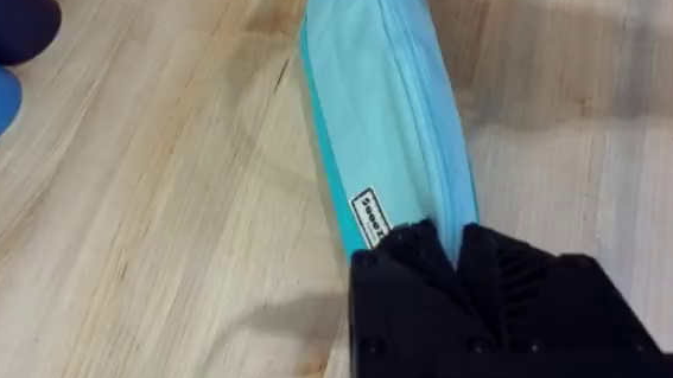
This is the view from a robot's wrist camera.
Operator: Does point (178, 362) sit beyond the 500 mm mark from the camera? Return JSON.
Robot: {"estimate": false}
Operator: Quick one: depth of point (105, 121)? Report lengths in millimeters. Return JSON.
Robot: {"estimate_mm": 328}
Operator: Estimate the camera's range to point (604, 154). Report lengths in millimeters. Return JSON.
Robot: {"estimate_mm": 277}
Operator: What is the depth value of point (302, 68)? Report lengths in millimeters. Return JSON.
Robot: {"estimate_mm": 324}
Operator: Estimate the real-world distance between point (105, 121) and point (110, 207). Report lengths in millimeters. Return JSON.
Robot: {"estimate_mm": 71}
